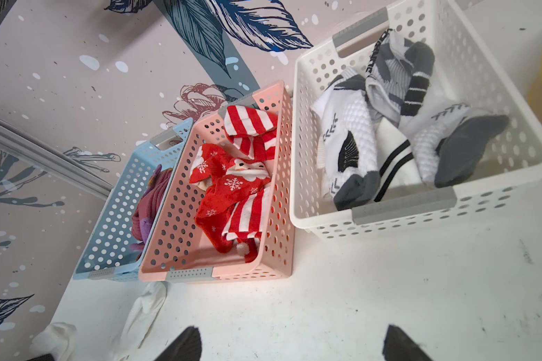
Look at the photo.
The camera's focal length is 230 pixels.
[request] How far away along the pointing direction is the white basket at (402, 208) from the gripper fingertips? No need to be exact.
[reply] 11 cm
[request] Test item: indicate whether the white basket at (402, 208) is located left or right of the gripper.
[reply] right
